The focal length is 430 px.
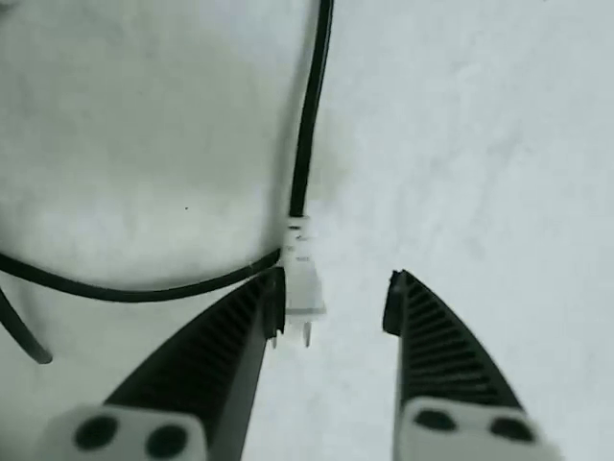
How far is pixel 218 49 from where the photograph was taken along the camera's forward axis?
0.136 meters

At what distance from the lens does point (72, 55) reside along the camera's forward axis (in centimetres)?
13.3

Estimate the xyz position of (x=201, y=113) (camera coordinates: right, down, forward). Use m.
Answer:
(-0.032, -0.036, 0.141)

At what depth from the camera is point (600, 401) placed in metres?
0.188

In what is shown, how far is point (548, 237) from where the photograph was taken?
163 millimetres

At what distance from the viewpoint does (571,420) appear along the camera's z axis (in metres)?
0.190

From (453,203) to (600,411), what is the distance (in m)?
0.122

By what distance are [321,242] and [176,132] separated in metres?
0.062

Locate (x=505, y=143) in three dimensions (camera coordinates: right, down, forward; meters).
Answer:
(0.071, -0.028, 0.152)

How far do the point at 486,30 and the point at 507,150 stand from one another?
4.0 centimetres

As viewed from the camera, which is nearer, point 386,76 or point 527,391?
point 386,76

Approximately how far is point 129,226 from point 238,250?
0.124ft

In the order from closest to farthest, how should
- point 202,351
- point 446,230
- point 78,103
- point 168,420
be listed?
point 168,420, point 202,351, point 78,103, point 446,230

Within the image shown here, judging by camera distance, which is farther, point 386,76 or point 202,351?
point 386,76

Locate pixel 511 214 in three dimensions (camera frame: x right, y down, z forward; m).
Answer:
(0.077, -0.004, 0.160)

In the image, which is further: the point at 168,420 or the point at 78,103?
the point at 78,103

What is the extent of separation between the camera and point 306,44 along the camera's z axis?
138 millimetres

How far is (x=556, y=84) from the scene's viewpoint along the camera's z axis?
0.148 m

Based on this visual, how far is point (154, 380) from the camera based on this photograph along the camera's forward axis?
0.088 meters

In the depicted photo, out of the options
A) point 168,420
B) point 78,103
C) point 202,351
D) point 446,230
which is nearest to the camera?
point 168,420

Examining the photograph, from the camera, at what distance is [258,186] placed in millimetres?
149

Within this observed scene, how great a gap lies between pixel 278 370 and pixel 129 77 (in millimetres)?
118

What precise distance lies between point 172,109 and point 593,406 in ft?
0.689
